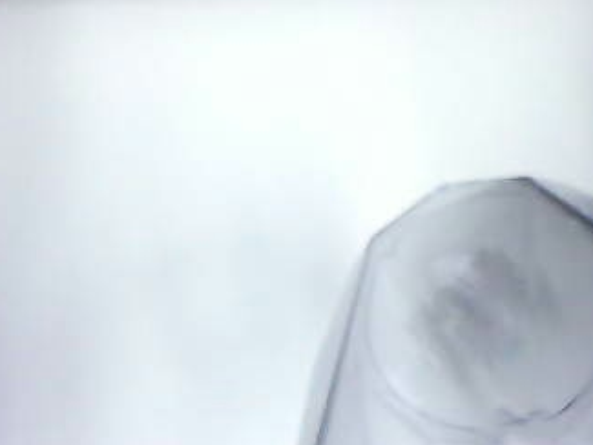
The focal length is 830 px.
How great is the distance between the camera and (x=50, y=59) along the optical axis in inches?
10.05

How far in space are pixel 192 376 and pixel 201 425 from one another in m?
0.01

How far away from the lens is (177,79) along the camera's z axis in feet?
0.86

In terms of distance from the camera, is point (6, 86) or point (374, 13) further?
point (374, 13)

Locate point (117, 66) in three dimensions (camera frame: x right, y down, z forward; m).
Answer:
(-0.054, -0.048, 0.259)

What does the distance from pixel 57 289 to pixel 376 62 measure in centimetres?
12.5

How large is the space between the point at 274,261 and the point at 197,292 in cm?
2.4

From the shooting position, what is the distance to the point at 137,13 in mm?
266

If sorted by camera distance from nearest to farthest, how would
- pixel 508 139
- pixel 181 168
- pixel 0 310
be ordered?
pixel 0 310 → pixel 181 168 → pixel 508 139

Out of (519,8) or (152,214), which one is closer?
(152,214)

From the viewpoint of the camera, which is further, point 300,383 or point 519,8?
point 519,8

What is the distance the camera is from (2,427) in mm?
224

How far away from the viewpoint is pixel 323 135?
0.875 ft

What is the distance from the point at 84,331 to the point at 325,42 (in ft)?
0.39

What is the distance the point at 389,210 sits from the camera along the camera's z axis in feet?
0.87

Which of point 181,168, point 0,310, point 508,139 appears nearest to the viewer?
point 0,310

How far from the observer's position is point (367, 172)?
266 millimetres

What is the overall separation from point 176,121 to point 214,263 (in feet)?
0.15

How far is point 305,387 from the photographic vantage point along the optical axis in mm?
242

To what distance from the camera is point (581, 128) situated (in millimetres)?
290

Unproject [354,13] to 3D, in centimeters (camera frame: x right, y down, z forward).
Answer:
(2.0, -7.2, 28.3)

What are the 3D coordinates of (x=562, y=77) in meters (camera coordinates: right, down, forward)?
(0.098, -0.053, 0.295)

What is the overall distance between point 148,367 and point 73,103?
8.2 centimetres
